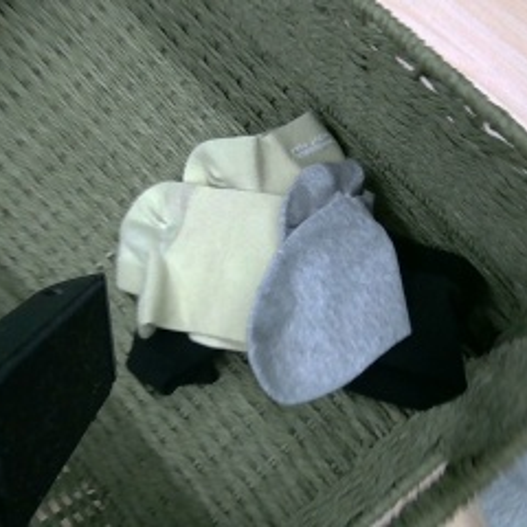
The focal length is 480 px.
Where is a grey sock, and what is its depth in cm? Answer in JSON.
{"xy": [330, 317], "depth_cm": 22.4}
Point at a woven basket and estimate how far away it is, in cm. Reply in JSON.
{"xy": [16, 110], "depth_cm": 31.1}
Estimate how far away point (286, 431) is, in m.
0.267
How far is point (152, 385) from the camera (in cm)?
24.4
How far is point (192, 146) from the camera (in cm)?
29.2
